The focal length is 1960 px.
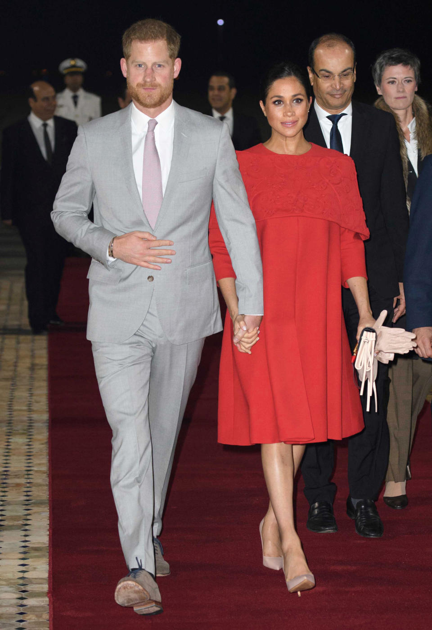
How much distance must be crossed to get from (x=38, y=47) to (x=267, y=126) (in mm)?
5278

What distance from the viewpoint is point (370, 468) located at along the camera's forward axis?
279 inches

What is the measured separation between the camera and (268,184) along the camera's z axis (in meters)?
5.98

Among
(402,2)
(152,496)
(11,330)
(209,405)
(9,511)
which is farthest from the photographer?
(402,2)

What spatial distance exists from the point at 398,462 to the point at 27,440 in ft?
7.96

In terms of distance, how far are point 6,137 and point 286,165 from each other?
911cm

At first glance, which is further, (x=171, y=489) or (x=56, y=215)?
(x=171, y=489)

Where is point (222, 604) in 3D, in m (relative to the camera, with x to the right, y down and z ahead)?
(0.02, 0.83, 5.62)

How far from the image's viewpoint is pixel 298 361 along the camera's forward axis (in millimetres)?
5895

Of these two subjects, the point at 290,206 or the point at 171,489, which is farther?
the point at 171,489

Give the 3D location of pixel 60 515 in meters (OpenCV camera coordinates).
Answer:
(-0.57, 0.73, 7.18)

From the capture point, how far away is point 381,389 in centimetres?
706

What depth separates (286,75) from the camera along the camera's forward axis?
5.95 m

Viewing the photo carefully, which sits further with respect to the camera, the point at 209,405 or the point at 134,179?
the point at 209,405

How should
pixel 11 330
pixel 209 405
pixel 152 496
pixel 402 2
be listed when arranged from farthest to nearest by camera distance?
pixel 402 2, pixel 11 330, pixel 209 405, pixel 152 496

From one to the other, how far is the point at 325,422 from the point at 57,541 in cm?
118

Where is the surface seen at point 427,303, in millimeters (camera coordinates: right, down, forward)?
(623, -32, 5785)

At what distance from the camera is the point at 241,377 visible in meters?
5.96

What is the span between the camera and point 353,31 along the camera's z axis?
92.1 ft

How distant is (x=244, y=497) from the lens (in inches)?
301

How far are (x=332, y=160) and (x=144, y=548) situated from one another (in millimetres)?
1439

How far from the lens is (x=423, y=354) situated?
5805 millimetres

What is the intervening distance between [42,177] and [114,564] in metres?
8.88
